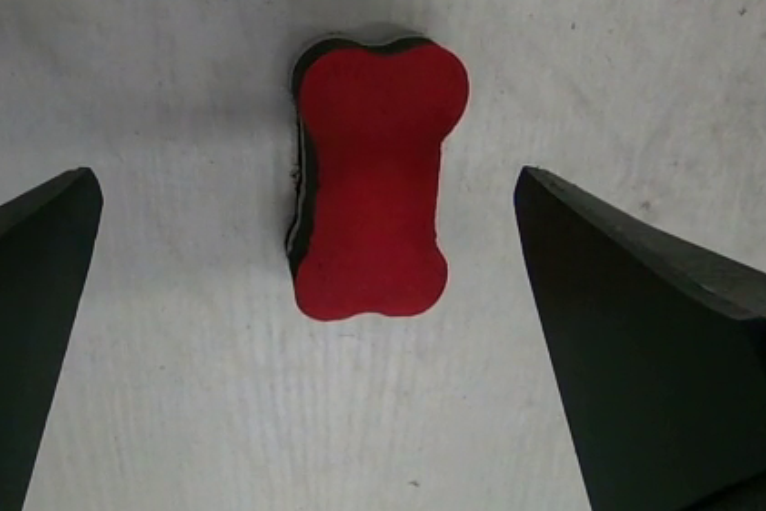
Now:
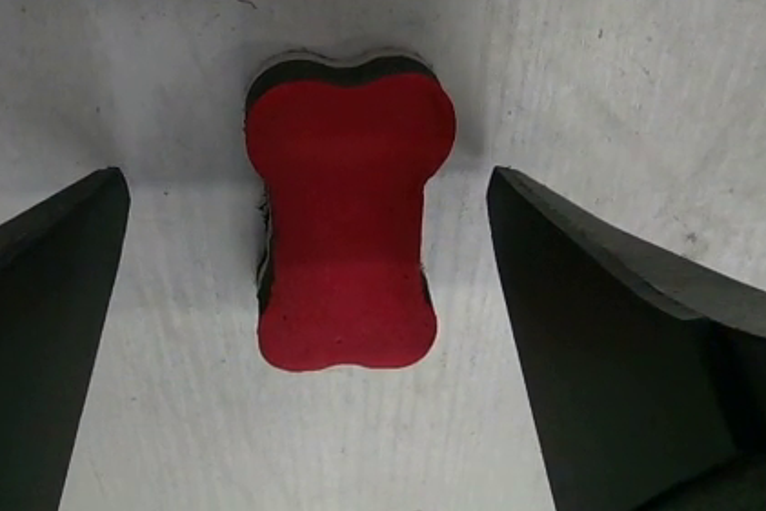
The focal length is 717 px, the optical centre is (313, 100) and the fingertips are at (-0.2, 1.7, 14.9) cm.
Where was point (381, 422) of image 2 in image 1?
[384, 388]
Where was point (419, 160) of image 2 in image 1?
[440, 121]
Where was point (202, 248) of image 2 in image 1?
[238, 215]
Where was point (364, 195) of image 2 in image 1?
[394, 152]
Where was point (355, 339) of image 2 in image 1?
[378, 287]
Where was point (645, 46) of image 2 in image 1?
[607, 37]
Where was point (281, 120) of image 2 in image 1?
[329, 84]
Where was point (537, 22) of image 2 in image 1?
[524, 15]
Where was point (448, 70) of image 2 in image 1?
[455, 53]
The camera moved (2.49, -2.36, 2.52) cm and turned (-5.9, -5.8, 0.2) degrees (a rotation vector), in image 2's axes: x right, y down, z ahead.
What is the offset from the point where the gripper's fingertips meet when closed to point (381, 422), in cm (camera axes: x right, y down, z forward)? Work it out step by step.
Match in image 1: (384, 388)
Lens distortion: small
Without the rotation = (384, 388) rotated by (5.9, 5.8, -0.2) degrees = (455, 309)
Disparity in y = 309 - 422 = -113 px
Pixels from centre = 309 - 100 = 209 px
Depth = (focal length · move down - pixels from centre · move ahead) / disparity = (717 · (-2.36) - 209 · 2.52) / (-113) = (-1692.12 - 526.68) / (-113) = -2218.8 / (-113) = 19.6 cm
Right of the camera = (x - centre x) · depth / focal length = (381 - 313) · 19.6 / 717 = 1.9 cm
Down from the camera = (y - centre y) · depth / focal length = (422 - 100) · 19.6 / 717 = 8.8 cm
From the fingertips = (right, down, depth) - fingertips = (1.9, 8.8, 19.6) - (-0.2, 1.7, 14.9) = (2.1, 7.1, 4.7) cm
If I closed now, would that point be between the fingertips? no
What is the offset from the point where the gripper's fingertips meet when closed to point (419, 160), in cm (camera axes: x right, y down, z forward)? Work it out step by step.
Match in image 1: (440, 121)
Lens distortion: small
Without the rotation = (440, 121) rotated by (5.9, 5.8, -0.2) degrees = (517, 46)
Disparity in y = 46 - 160 = -114 px
Pixels from centre = 46 - 100 = -54 px
Depth = (focal length · move down - pixels from centre · move ahead) / disparity = (717 · (-2.36) - (-54) · 2.52) / (-114) = (-1692.12 - (-136.08)) / (-114) = -1556.04 / (-114) = 13.6 cm
Right of the camera = (x - centre x) · depth / focal length = (419 - 313) · 13.6 / 717 = 2.0 cm
Down from the camera = (y - centre y) · depth / focal length = (160 - 100) · 13.6 / 717 = 1.1 cm
From the fingertips = (right, down, depth) - fingertips = (2.0, 1.1, 13.6) - (-0.2, 1.7, 14.9) = (2.2, -0.6, -1.3) cm
If I closed now, would that point be between the fingertips? maybe
